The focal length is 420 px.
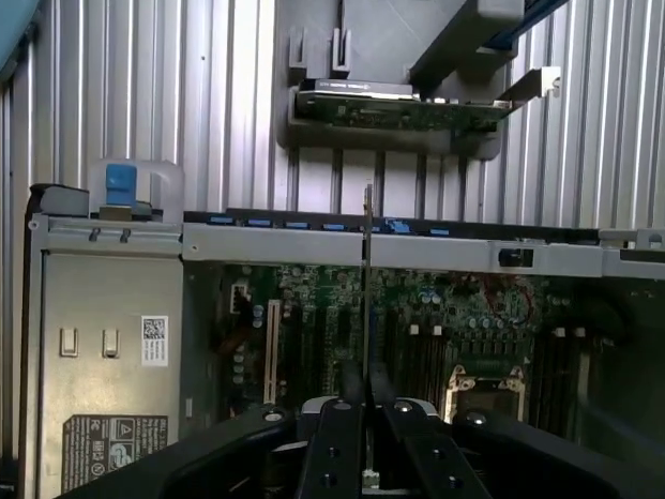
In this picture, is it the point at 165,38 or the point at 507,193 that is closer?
the point at 165,38

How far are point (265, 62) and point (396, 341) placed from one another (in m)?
0.273

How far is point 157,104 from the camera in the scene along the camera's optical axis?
360 mm

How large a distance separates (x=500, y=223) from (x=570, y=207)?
74mm

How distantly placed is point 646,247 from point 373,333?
0.208 metres

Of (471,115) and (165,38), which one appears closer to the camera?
(471,115)

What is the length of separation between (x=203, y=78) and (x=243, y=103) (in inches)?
1.56

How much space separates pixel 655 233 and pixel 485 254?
12.0cm

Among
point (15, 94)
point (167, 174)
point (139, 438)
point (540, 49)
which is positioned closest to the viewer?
point (139, 438)

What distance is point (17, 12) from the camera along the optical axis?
12.35 inches

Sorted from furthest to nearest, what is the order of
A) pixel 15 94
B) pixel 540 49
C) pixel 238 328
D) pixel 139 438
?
pixel 540 49
pixel 15 94
pixel 238 328
pixel 139 438

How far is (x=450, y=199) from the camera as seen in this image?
1.306 ft

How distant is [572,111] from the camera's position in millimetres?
411

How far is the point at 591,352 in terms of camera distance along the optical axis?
38.9 centimetres

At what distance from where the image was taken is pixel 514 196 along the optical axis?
15.97 inches

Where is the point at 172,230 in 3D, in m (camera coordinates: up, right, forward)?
(0.009, -0.078, 0.206)

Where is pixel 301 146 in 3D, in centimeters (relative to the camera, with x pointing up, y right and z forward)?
(9.2, -2.8, 37.6)

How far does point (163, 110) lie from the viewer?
1.185ft

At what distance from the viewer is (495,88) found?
15.42 inches

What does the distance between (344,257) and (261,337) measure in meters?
0.178

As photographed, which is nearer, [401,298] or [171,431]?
[171,431]

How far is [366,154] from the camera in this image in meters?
0.386

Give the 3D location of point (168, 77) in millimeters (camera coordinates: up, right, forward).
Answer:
(148, -141, 361)
